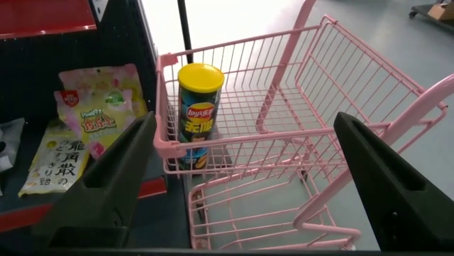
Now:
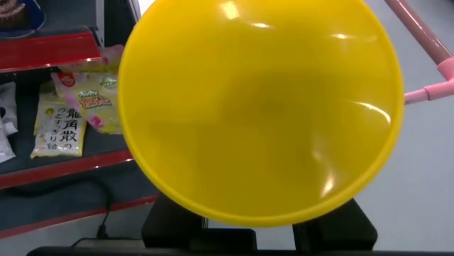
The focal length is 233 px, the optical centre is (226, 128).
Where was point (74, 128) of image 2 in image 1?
[74, 160]
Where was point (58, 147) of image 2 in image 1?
[52, 182]
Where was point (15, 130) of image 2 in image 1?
[10, 166]
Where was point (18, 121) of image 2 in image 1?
[17, 159]
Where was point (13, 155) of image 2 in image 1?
[1, 194]
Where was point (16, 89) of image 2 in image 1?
[24, 126]
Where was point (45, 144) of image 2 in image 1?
[37, 179]
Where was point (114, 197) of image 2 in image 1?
out of view
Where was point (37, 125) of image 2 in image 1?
[35, 160]
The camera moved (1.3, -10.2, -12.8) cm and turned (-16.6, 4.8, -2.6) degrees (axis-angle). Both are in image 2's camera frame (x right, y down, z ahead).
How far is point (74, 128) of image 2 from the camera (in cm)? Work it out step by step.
Match in image 1: (74, 160)
Lens distortion: small
Without the rotation = (74, 160) rotated by (16.6, -4.8, 2.6) degrees = (43, 84)
Disparity in y = 84 − 128 = -44 px
Pixels from centre = 84 − 128 = -44 px
Depth = (focal length × move down − pixels from centre × move ahead) ÷ disparity = (233 × (-10.2) − (-44) × (-12.8)) ÷ (-44) = (-2376.6 − 563.2) ÷ (-44) = -2939.8 ÷ (-44) = 66.8 cm
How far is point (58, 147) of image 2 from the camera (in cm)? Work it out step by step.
Match in image 1: (52, 182)
Lens distortion: small
Without the rotation = (52, 182) rotated by (16.6, -4.8, 2.6) degrees = (23, 106)
Disparity in y = 106 − 147 = -41 px
Pixels from centre = 106 − 128 = -22 px
Depth = (focal length × move down − pixels from centre × move ahead) ÷ disparity = (233 × (-10.2) − (-22) × (-12.8)) ÷ (-41) = (-2376.6 − 281.6) ÷ (-41) = -2658.2 ÷ (-41) = 64.8 cm
